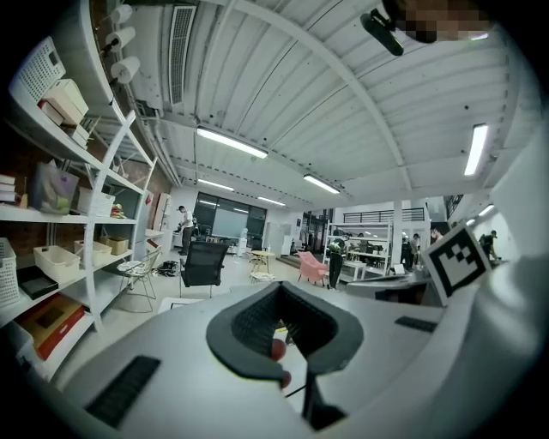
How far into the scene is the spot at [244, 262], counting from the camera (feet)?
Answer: 14.8
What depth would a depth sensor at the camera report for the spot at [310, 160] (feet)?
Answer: 8.9
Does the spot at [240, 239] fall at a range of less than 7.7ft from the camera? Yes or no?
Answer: no
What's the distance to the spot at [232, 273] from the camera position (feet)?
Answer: 10.6
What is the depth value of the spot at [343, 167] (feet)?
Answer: 8.9
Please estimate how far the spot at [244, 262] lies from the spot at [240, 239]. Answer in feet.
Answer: 3.3
